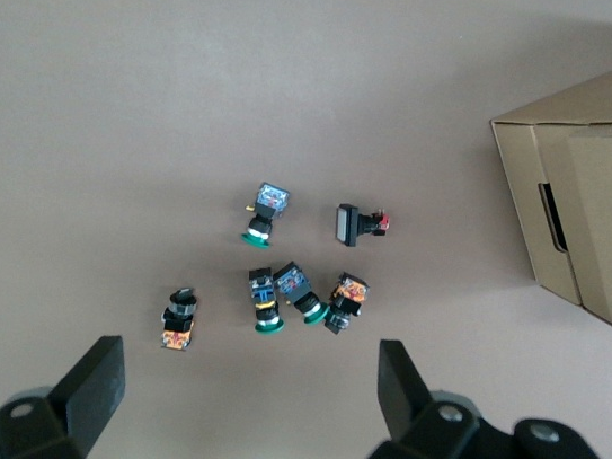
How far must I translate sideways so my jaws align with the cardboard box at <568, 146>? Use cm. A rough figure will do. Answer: right by 30 centimetres
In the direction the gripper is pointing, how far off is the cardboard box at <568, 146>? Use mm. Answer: 280 millimetres
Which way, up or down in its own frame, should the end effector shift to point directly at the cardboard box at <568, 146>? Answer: up
